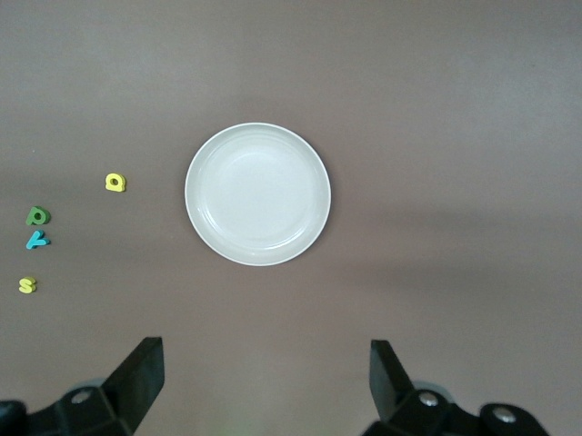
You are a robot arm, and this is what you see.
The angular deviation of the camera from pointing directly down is 14 degrees.
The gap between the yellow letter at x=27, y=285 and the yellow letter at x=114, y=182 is 201 millimetres.
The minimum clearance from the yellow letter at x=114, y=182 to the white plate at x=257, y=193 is 93 millimetres.
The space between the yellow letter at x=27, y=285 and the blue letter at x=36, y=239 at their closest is 51 millimetres.
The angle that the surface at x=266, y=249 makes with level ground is 24 degrees.
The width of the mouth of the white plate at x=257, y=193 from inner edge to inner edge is 189 millimetres.
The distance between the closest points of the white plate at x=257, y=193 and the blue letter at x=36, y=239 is 228 millimetres.
